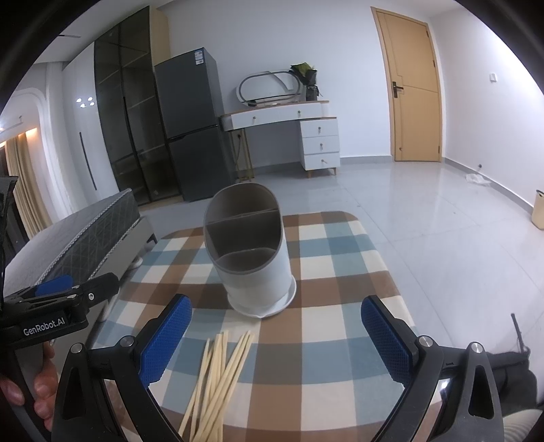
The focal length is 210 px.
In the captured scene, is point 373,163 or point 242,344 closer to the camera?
point 242,344

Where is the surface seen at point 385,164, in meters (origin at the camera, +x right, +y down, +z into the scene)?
(1.294, -0.862, 2.173)

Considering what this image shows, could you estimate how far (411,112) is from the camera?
6.205 ft

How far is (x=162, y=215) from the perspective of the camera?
1.726 meters

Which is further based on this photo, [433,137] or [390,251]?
[433,137]

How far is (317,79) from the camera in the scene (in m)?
1.736

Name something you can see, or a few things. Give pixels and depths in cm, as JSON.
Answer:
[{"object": "chopsticks", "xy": [218, 371], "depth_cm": 23.4}, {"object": "holder", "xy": [252, 252], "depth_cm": 27.2}]

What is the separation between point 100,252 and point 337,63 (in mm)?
2597

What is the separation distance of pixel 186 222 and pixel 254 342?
1.420 meters

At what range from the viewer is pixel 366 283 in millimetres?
336

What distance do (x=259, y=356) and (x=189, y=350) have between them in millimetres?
112

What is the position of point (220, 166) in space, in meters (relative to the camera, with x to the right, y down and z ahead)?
(-0.502, -0.618, 1.728)

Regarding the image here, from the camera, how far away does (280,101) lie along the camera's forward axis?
1.824 m

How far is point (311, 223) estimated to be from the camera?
1.753 ft

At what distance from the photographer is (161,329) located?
0.244ft

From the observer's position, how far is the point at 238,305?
31.1 centimetres

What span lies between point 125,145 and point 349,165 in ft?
8.064

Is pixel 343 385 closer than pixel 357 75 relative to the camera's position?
Yes
